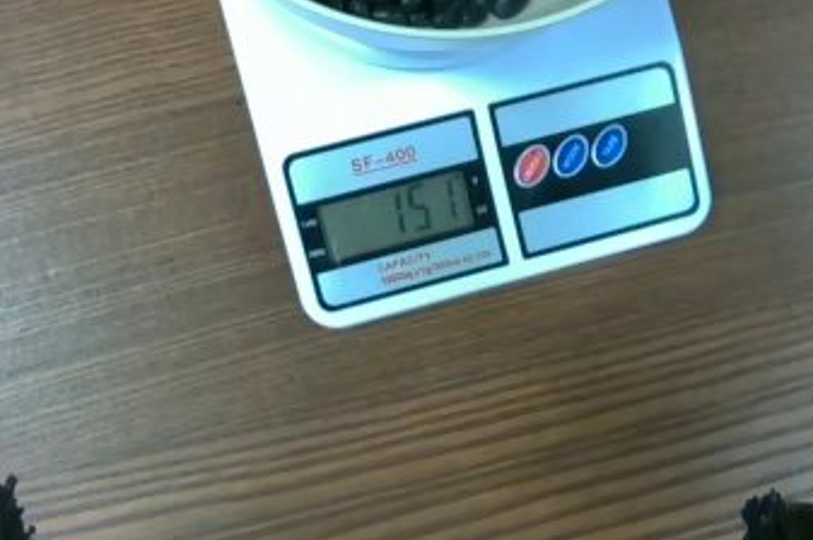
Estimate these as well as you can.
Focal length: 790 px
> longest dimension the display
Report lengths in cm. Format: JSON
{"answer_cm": 5.1}
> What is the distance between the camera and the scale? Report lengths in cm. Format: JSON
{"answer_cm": 27.2}
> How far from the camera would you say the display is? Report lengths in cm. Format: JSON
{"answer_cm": 27.1}
